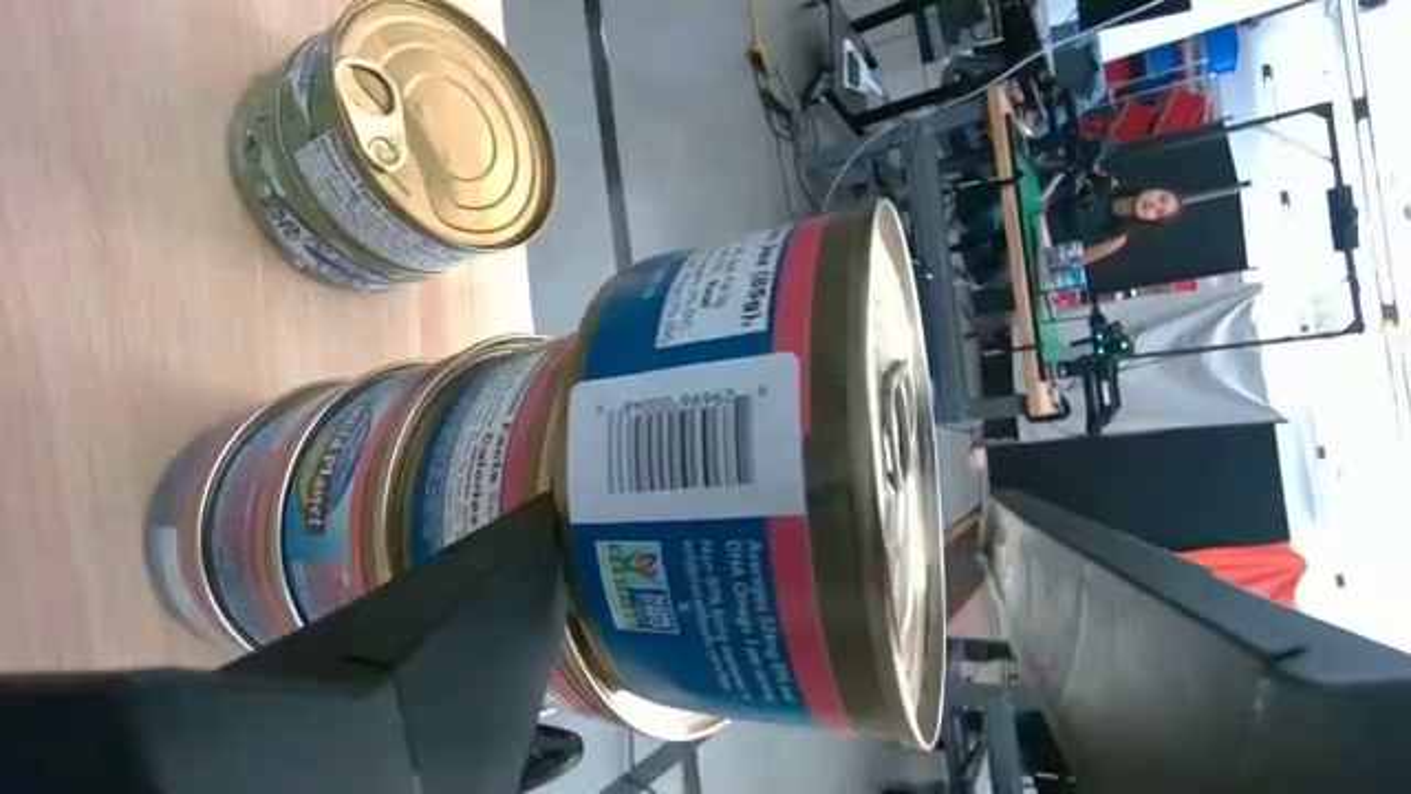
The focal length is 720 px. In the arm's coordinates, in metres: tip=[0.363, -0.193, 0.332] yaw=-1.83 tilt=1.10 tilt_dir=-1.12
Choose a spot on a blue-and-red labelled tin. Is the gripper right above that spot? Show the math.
Blue-and-red labelled tin: at (325, 495)
Where the gripper would land: (219, 548)
Gap right in the picture ≈ -0.021 m, ignoring height (the point only appears right of the landing spot because of the viewpoint)
Gap up in the picture ≈ 0.007 m
Picture right, in the arm's axes = (cos(yaw), sin(yaw)) = (cos(-1.83), sin(-1.83)) = (-0.256, -0.967)
Picture up, in the arm's axes = (-sin(yaw), cos(yaw)) = (0.967, -0.256)
Move = gap right * picture right + gap up * picture up = -0.021 * (-0.256, -0.967) + 0.007 * (0.967, -0.256) = (0.012, 0.019) m
Goal = tip + move = (0.363, -0.193) + (0.012, 0.019) = (0.375, -0.174) m
Distance to move = sqrt(0.012^2 + 0.019^2) = 0.022 m
Lined up (within 0.02 m)? 0.022 >= 0.02, so no
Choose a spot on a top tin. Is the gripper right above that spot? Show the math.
Top tin: at (437, 106)
Where the gripper would land: (219, 548)
Gap right in the picture ≈ 0.015 m
Gap up in the picture ≈ 0.136 m
Picture right, in the arm's axes = (cos(yaw), sin(yaw)) = (cos(-1.83), sin(-1.83)) = (-0.256, -0.967)
Picture up, in the arm's axes = (-sin(yaw), cos(yaw)) = (0.967, -0.256)
Move = gap right * picture right + gap up * picture up = 0.015 * (-0.256, -0.967) + 0.136 * (0.967, -0.256) = (0.128, -0.049) m
Goal = tip + move = (0.363, -0.193) + (0.128, -0.049) = (0.491, -0.242) m
Distance to move = sqrt(0.128^2 + (-0.049)^2) = 0.137 m
Lined up (within 0.02 m)? 0.137 >= 0.02, so no
